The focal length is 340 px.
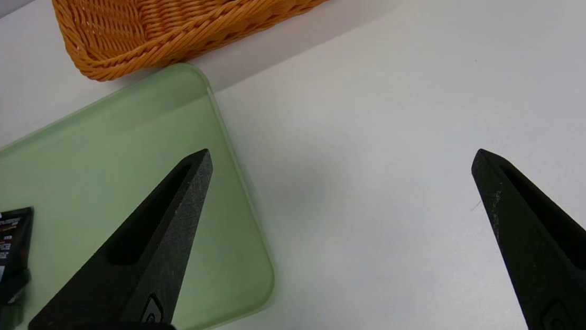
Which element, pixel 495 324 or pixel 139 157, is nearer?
pixel 495 324

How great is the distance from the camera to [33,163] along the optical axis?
1.342 ft

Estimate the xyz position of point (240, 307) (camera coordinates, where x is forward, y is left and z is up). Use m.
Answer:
(0.334, 0.051, -0.140)

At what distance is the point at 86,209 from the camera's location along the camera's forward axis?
0.386 m

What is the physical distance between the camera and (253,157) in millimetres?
354

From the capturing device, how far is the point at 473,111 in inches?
12.30

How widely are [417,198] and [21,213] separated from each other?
43.1 centimetres

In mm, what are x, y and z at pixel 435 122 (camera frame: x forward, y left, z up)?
(319, -135, 40)

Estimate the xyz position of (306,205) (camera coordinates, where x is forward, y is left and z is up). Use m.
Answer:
(0.335, -0.014, -0.040)

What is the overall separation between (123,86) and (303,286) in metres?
0.297

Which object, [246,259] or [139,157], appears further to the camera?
[139,157]

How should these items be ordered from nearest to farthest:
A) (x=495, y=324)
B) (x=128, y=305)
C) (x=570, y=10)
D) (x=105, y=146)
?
1. (x=128, y=305)
2. (x=495, y=324)
3. (x=570, y=10)
4. (x=105, y=146)

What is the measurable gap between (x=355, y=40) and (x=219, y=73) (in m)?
0.148

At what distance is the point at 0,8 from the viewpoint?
43.9 centimetres

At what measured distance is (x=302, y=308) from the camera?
322 millimetres

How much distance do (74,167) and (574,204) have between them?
50.5cm

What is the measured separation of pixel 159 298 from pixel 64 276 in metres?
0.388

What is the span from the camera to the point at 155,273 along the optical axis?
0.242 ft

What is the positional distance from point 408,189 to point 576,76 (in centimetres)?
18.2

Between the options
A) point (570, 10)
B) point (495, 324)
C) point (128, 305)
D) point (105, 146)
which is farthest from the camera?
point (105, 146)

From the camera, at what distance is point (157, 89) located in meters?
0.386

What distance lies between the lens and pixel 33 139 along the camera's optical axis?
405mm

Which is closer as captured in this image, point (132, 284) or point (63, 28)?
point (132, 284)
